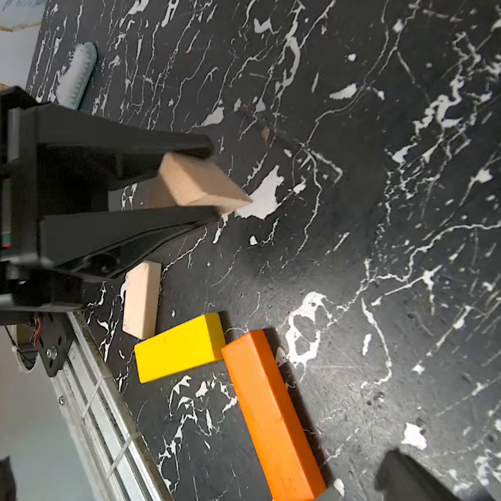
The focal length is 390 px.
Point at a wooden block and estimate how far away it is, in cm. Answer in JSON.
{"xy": [288, 460], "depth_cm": 21.6}
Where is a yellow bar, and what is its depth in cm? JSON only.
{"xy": [187, 347], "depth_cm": 28.0}
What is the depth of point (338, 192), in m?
0.216
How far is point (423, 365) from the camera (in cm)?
18.2
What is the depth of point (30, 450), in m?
0.518
